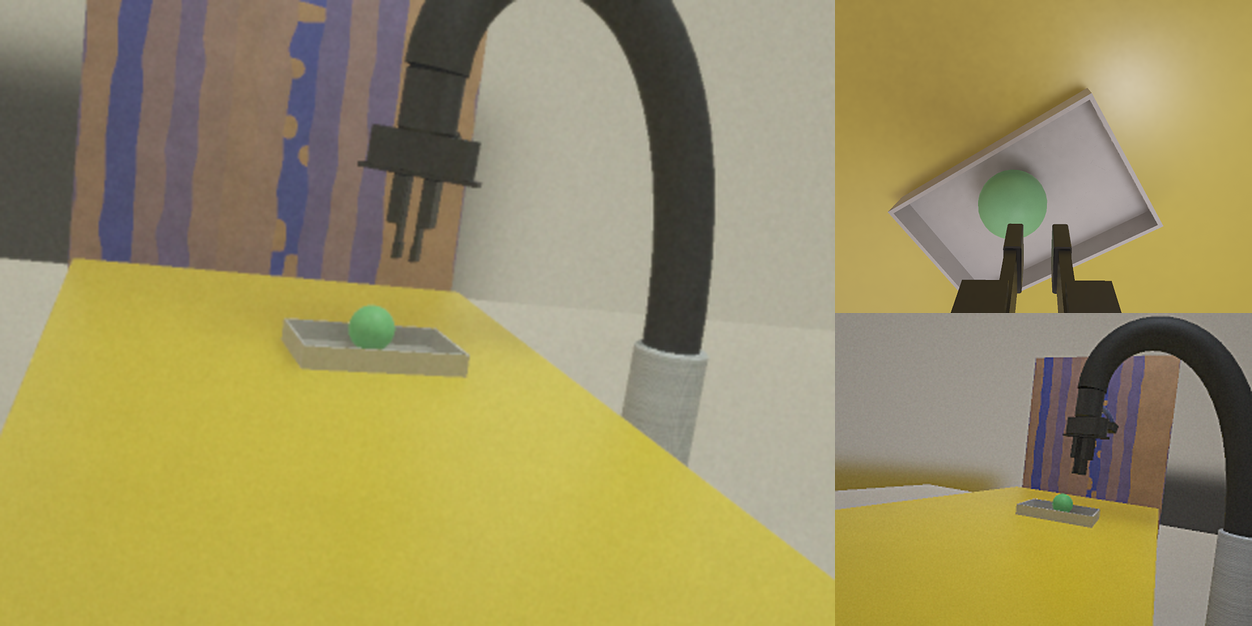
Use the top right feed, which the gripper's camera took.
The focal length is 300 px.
In the actual world, the tray at (x=1067, y=182) is how far from the ball at (x=1012, y=202)?
(A) 4.0 centimeters
(B) 2.6 centimeters
(C) 6.1 centimeters
Answer:
(C) 6.1 centimeters
Find the depth of the ball at (x=1012, y=202).
(A) 82.8 centimeters
(B) 172.5 centimeters
(C) 39.8 centimeters
(D) 19.1 centimeters
Answer:
(D) 19.1 centimeters
How far does the point at (x=1223, y=155) sit from the point at (x=1215, y=222)?
(A) 8.8 centimeters
(B) 6.1 centimeters
(C) 12.8 centimeters
(D) 18.5 centimeters
Answer:
(B) 6.1 centimeters
camera to the tray at (x=1067, y=182) distance pls
(A) 23.6 centimeters
(B) 15.1 centimeters
Answer:
(A) 23.6 centimeters
